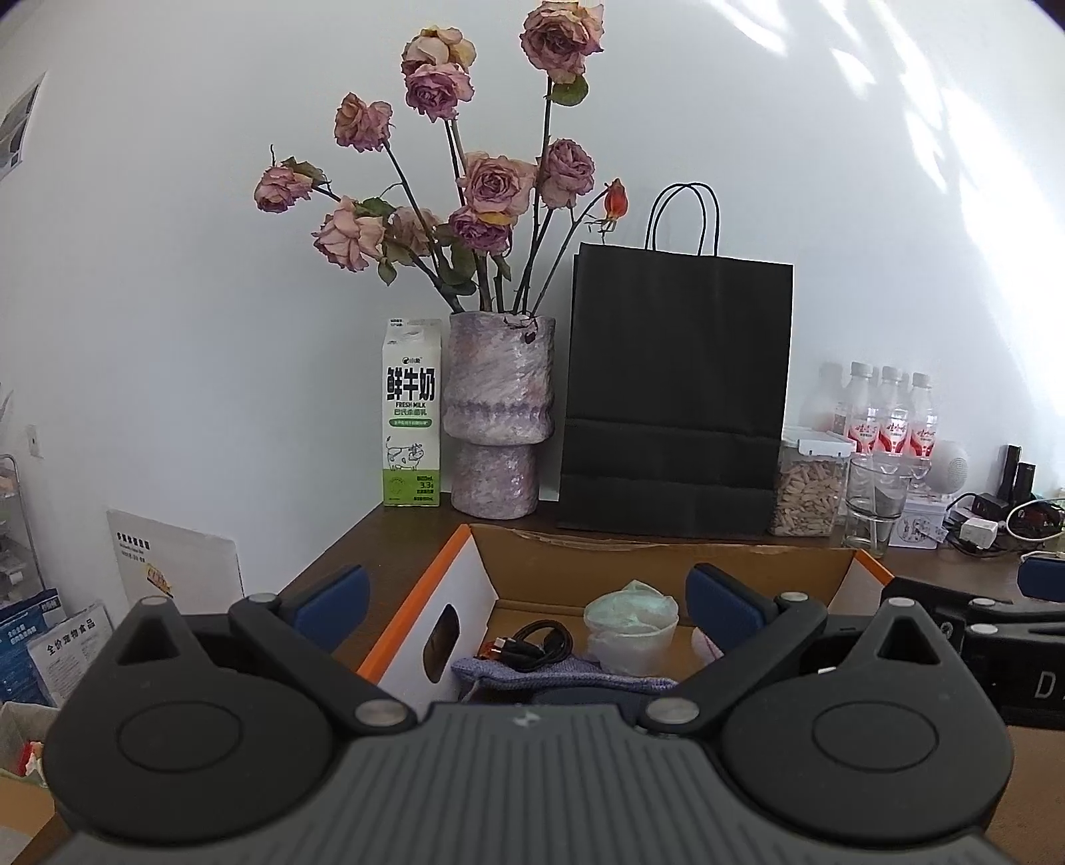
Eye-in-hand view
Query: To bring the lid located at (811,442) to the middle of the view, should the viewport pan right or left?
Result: right
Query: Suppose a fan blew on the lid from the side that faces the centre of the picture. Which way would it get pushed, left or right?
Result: right
